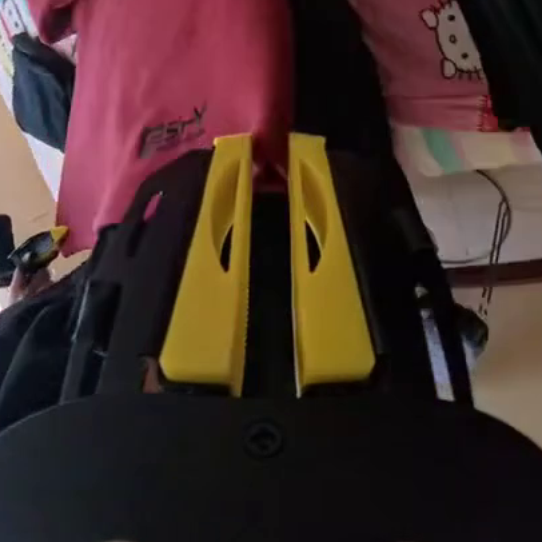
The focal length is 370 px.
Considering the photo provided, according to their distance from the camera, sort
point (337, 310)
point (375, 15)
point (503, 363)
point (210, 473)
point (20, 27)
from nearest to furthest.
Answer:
point (210, 473)
point (337, 310)
point (375, 15)
point (20, 27)
point (503, 363)

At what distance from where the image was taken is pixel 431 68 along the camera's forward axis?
11.53 inches

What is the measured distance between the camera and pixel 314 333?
0.073 metres

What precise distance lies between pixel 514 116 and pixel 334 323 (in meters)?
0.253

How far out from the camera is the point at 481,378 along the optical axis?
885 mm

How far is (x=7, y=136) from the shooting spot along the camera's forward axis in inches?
49.28

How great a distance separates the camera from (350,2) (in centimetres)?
29.2

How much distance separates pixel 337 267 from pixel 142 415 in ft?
0.158

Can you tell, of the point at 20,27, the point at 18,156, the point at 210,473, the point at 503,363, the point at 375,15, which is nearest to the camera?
the point at 210,473

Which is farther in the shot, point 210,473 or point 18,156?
point 18,156

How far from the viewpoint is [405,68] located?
0.308 meters

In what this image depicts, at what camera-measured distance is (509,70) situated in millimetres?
197

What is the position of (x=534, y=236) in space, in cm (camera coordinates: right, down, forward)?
(72.9, -4.6, 89.8)

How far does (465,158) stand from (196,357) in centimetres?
37.3

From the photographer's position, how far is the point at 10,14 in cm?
63.1

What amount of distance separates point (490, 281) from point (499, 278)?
0.097 feet

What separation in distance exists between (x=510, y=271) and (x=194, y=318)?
3.792 feet

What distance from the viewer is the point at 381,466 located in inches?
2.05

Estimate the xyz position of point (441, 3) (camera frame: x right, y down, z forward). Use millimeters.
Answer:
(157, -222, 248)

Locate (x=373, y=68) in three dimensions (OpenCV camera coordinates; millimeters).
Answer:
(105, -194, 322)

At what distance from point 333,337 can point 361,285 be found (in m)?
0.014

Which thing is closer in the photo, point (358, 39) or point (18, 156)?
point (358, 39)

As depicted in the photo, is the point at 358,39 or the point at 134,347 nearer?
the point at 134,347
